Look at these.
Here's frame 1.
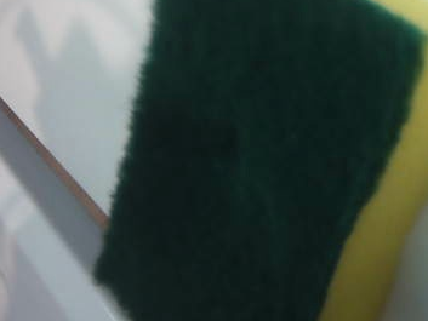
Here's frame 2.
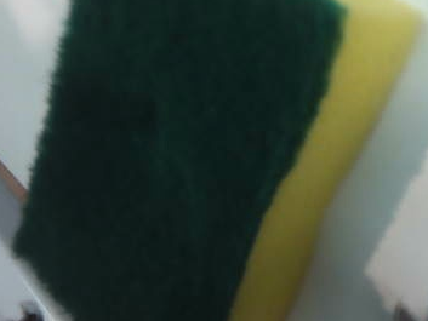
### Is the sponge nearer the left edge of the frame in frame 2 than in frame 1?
yes

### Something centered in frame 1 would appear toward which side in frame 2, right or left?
left

